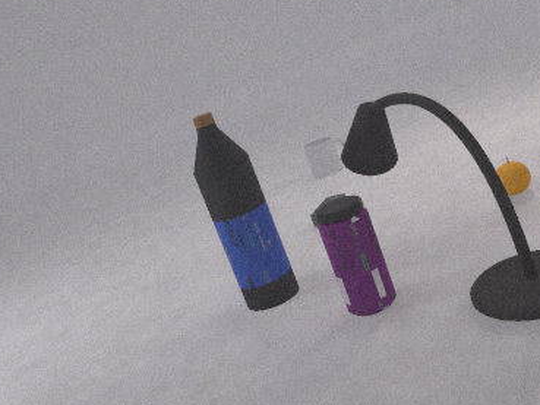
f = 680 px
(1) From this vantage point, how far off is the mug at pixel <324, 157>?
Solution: 173.3 centimeters
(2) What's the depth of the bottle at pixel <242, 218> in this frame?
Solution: 102.3 centimeters
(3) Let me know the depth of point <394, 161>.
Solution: 101.4 centimeters
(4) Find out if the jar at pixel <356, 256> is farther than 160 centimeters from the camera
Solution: no
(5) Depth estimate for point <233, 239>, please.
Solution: 103.5 centimeters
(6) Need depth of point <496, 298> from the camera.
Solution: 77.9 centimeters
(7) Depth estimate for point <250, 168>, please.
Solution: 103.4 centimeters
